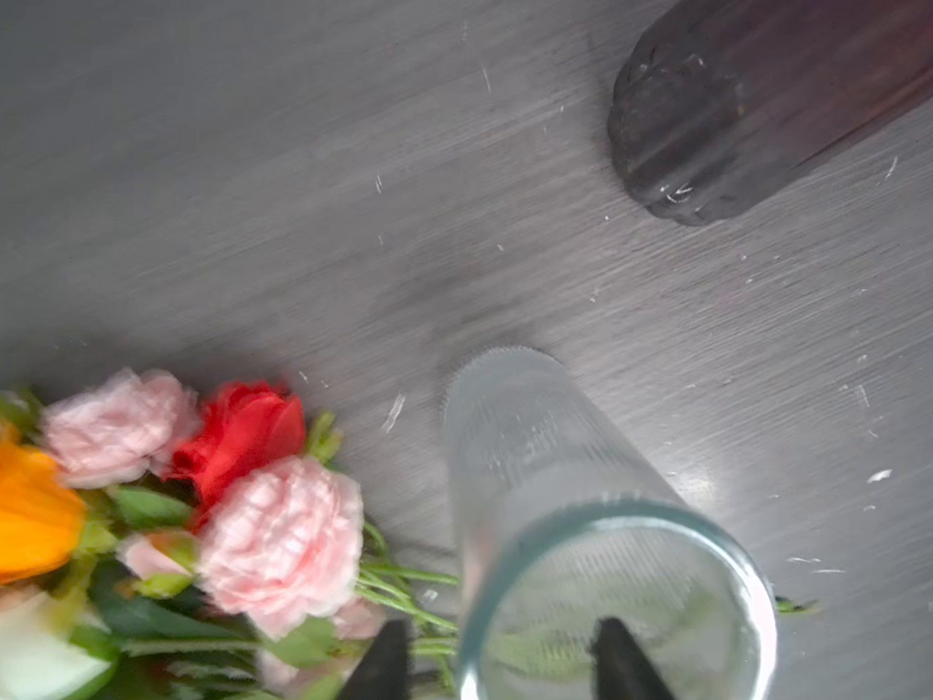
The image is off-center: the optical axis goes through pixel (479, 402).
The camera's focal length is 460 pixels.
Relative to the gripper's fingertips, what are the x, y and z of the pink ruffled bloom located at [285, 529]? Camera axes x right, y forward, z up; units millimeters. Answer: (-96, 113, -9)
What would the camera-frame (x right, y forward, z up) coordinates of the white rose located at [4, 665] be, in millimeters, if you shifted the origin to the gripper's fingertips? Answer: (-207, 97, -58)
